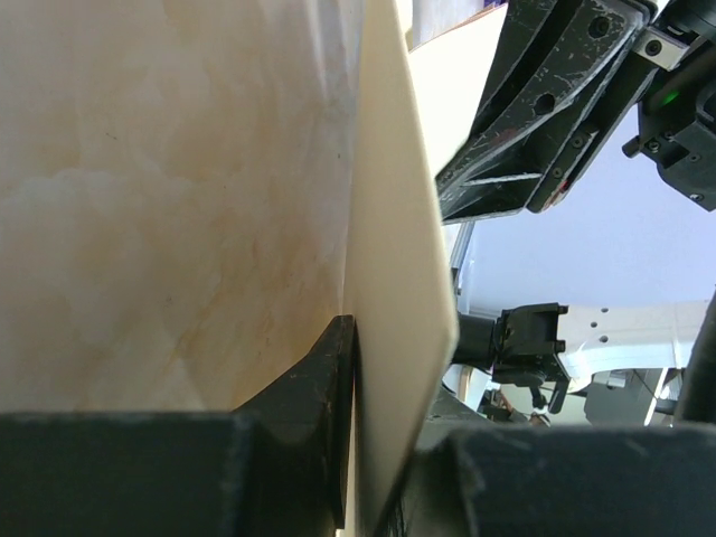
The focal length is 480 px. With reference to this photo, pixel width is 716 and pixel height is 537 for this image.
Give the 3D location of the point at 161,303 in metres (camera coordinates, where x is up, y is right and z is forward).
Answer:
(-0.009, -0.050, 0.122)

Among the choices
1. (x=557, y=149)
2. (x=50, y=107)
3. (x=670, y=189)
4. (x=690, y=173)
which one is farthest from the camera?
(x=670, y=189)

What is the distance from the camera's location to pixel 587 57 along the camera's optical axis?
0.19 metres

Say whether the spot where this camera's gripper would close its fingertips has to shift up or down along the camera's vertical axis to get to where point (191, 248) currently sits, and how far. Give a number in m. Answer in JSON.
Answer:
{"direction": "up", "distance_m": 0.025}

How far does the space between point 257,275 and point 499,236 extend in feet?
2.44

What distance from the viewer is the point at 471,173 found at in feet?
0.70

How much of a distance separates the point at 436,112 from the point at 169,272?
0.392 ft

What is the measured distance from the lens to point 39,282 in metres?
0.09

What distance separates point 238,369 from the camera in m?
0.16

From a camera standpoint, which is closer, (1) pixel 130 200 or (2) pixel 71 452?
(2) pixel 71 452

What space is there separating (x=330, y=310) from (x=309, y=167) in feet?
0.26

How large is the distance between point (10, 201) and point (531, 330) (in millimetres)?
524

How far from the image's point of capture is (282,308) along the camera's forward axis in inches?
7.43

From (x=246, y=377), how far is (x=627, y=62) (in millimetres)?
202

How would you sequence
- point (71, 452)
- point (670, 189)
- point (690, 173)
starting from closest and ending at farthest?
point (71, 452), point (690, 173), point (670, 189)

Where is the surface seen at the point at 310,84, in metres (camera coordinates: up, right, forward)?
(0.070, -0.018, 0.182)

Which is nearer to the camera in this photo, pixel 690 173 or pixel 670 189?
pixel 690 173

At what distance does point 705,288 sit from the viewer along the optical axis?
2.534 feet

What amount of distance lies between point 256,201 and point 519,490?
5.30 inches

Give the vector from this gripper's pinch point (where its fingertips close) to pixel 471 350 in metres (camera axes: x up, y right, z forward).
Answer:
(-0.077, 0.133, 0.416)

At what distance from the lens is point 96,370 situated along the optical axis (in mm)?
105

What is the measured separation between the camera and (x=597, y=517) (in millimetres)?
30

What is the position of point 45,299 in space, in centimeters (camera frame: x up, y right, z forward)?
(-0.6, -5.9, 9.1)

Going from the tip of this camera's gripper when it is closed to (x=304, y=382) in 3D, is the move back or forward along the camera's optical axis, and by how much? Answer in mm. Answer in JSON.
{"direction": "back", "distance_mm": 56}

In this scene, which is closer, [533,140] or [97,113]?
[97,113]

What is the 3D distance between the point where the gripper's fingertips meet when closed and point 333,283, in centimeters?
9.3

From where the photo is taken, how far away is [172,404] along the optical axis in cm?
13.2
